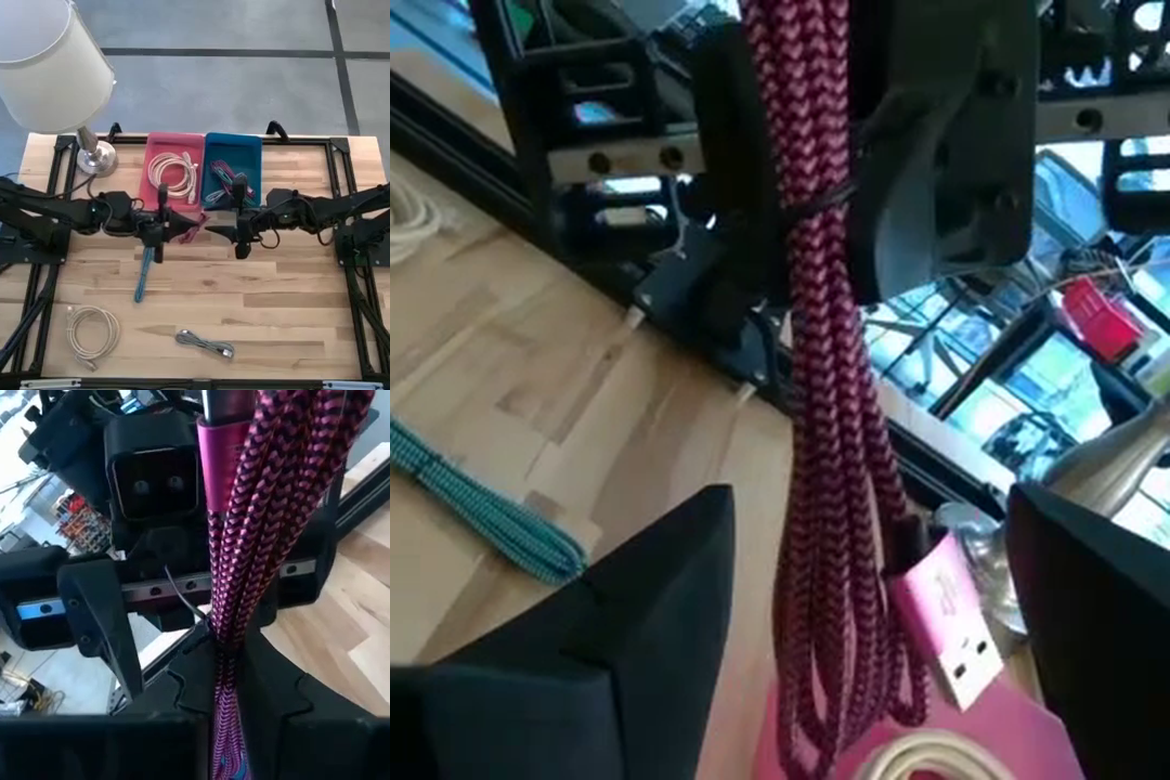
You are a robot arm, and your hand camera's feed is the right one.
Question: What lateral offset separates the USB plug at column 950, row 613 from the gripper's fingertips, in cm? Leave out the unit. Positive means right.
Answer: +1.2

